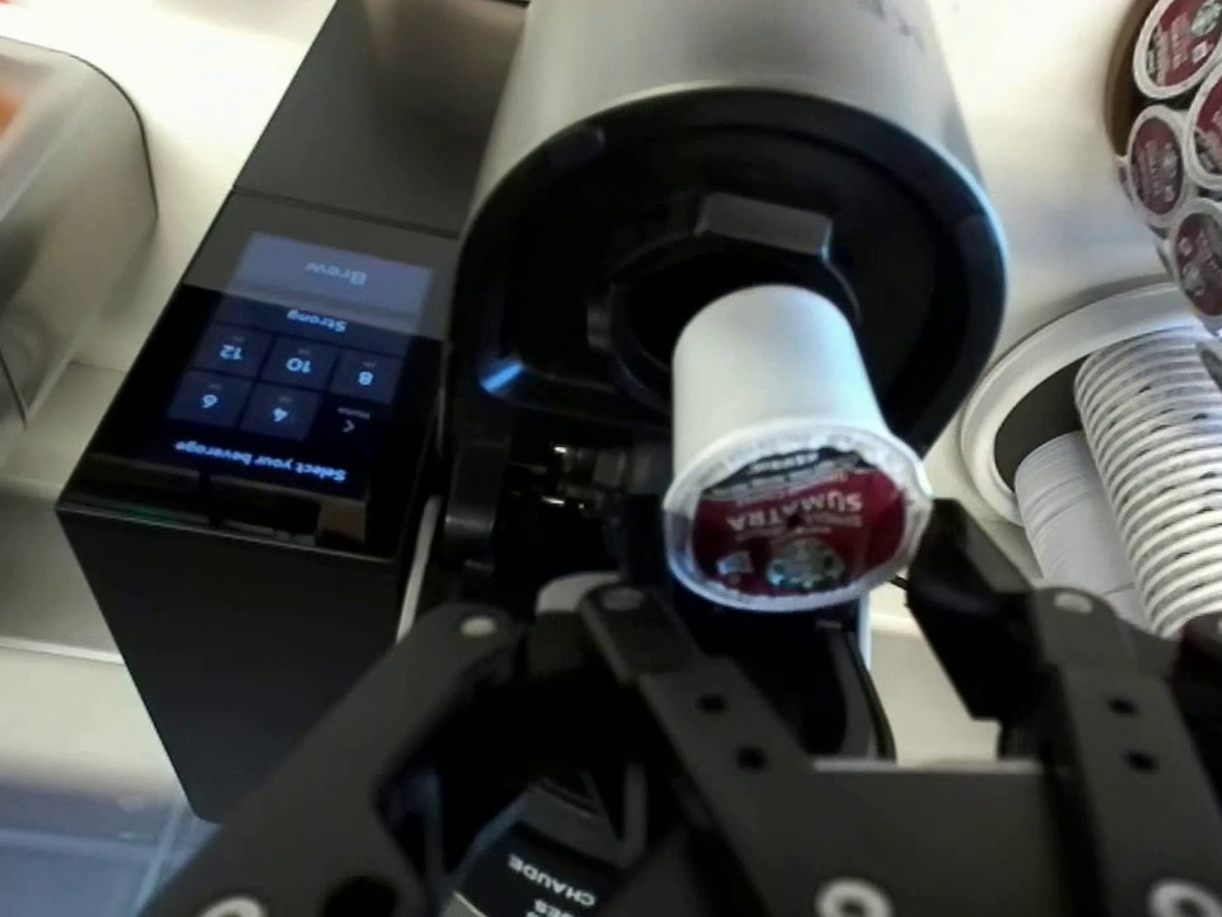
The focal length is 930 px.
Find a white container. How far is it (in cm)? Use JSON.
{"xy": [798, 498], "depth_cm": 15.6}
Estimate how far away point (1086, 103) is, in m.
0.467
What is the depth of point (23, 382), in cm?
43.8
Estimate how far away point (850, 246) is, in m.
0.195
